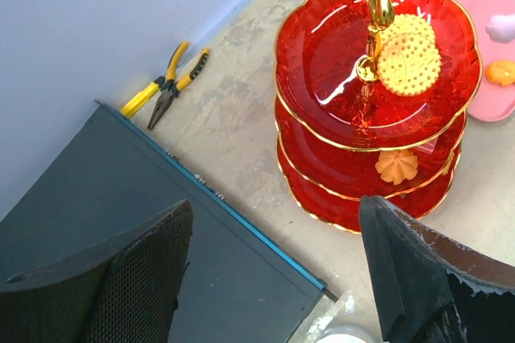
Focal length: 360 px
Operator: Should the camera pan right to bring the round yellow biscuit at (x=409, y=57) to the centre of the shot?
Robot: yes
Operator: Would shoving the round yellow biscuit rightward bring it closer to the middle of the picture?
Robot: no
